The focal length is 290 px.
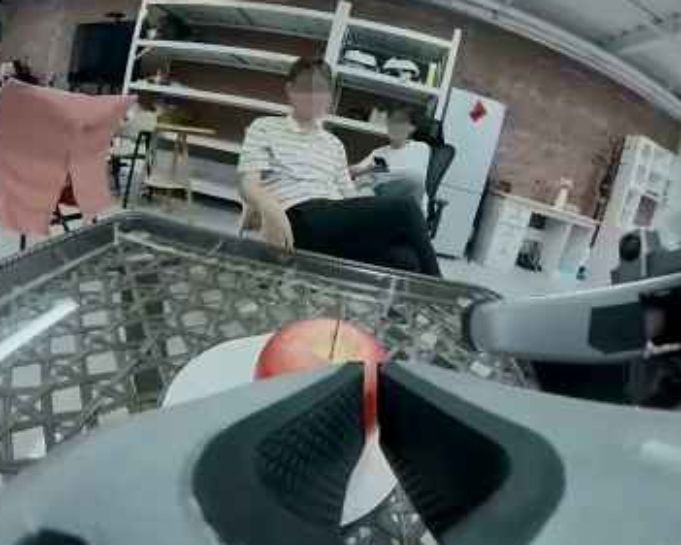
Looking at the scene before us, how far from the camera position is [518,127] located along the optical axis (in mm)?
2730

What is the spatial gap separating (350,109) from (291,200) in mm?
1797

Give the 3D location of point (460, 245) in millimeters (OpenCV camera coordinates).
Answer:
(1180, -247, 2725)

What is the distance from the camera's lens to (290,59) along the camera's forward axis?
2.085 meters

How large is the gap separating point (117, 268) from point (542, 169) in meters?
3.928

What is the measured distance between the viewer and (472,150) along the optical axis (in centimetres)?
233.4

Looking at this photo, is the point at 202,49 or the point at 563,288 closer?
the point at 202,49

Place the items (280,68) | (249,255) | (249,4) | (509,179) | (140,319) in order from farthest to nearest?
1. (509,179)
2. (280,68)
3. (249,4)
4. (249,255)
5. (140,319)

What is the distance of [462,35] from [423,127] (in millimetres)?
1636

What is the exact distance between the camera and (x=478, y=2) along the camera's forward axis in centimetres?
189.3

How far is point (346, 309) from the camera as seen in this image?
1.189 ft

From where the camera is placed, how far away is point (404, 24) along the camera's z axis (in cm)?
237.7

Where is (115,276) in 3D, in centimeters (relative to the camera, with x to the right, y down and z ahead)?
(-26.5, 1.3, 31.0)

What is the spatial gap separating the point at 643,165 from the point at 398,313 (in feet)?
14.842

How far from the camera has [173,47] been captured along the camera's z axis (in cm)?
206.6

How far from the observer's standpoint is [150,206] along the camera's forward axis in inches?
93.04

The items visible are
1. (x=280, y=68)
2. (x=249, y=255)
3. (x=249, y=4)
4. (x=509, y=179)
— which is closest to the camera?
(x=249, y=255)

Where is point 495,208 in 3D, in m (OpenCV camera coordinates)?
(1.610, -0.634, 2.731)

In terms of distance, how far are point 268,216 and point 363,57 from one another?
6.695 ft

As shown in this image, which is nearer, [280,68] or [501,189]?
[280,68]

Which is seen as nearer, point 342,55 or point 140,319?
point 140,319

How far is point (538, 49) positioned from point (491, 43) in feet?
2.029

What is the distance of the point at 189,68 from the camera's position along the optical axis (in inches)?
105.95
